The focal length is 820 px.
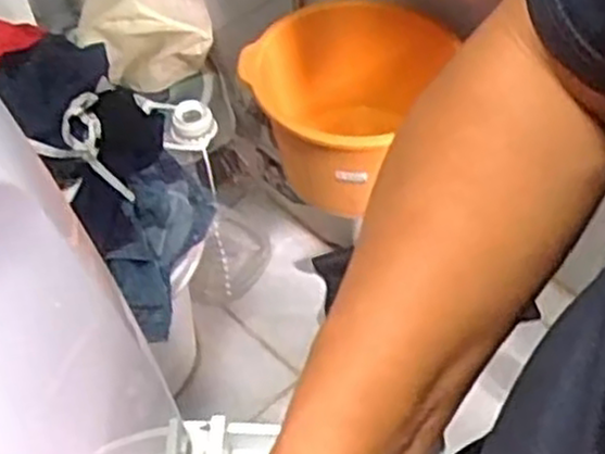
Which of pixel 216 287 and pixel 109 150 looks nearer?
pixel 109 150

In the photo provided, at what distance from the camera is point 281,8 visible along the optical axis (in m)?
1.413

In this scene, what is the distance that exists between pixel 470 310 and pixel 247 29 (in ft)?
3.778

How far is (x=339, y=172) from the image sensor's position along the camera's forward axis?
123.4 cm

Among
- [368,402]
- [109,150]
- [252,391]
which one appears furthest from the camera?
[252,391]

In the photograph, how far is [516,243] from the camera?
0.347 meters

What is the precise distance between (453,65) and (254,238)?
1148 millimetres

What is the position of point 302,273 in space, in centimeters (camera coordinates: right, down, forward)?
(0.1, 8.6, 153.6)

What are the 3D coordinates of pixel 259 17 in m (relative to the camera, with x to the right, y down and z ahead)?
(-0.074, -0.360, 1.408)

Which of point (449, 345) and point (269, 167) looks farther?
point (269, 167)

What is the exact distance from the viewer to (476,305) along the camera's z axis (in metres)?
0.342

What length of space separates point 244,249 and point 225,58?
341mm

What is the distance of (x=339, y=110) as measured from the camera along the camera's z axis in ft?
4.538

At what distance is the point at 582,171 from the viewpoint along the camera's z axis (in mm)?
351

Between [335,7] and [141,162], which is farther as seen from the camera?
[335,7]

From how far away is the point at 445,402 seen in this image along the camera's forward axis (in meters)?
0.351

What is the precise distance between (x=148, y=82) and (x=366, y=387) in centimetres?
107.3

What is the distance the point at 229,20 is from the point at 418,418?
1130mm

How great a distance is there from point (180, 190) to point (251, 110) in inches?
14.28

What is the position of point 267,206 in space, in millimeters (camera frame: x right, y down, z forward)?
(-63, -37, 1507)

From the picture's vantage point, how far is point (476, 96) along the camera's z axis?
1.167 ft

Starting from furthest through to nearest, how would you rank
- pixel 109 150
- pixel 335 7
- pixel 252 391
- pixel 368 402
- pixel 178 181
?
1. pixel 252 391
2. pixel 335 7
3. pixel 178 181
4. pixel 109 150
5. pixel 368 402

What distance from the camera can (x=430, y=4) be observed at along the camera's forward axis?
4.089ft
